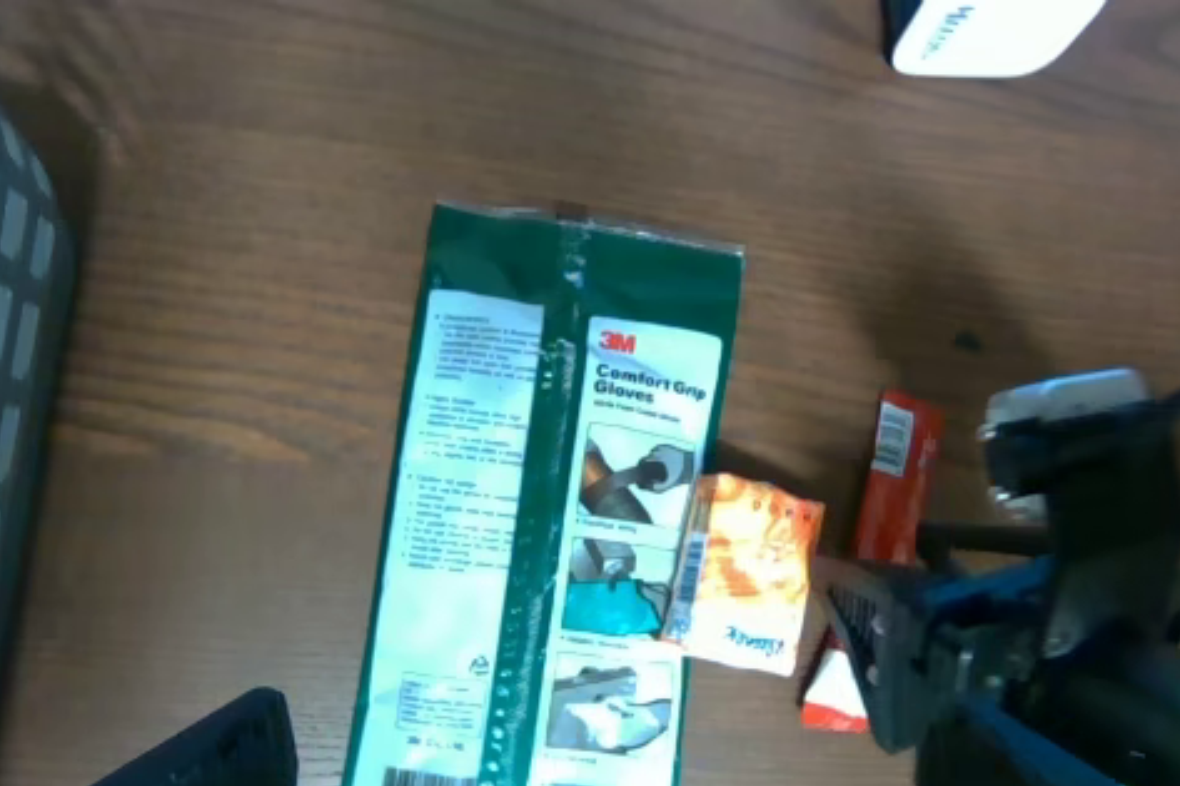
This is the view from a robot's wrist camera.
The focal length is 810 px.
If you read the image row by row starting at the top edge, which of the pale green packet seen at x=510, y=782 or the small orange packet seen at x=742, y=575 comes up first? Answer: the small orange packet
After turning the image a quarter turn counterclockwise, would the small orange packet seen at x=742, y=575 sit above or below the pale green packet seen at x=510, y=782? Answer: above
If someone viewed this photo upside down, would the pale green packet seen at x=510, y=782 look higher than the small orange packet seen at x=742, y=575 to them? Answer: yes
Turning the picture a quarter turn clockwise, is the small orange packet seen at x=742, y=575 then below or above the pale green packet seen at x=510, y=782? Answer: below
